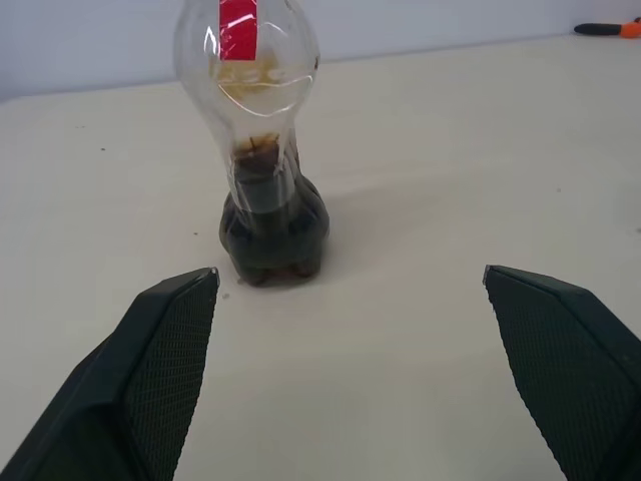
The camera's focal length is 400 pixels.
Of the two, the point at (x=299, y=175) and the point at (x=596, y=345), the one nearest the camera is the point at (x=596, y=345).
The little dark drink located at (x=272, y=242) sits 199 millimeters from the camera.
The point at (x=135, y=363) is at a depth of 61 millimeters.
